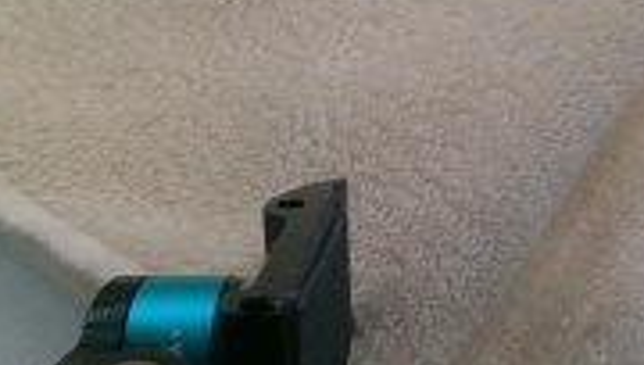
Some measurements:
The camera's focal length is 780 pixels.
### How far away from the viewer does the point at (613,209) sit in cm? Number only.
13.2

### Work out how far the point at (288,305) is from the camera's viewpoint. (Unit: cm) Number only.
7.3

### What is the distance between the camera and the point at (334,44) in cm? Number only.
14.9

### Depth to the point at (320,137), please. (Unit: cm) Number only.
13.3

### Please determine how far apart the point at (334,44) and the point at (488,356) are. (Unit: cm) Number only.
6.6

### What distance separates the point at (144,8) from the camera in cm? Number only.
15.5

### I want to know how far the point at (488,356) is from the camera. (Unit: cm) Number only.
11.7

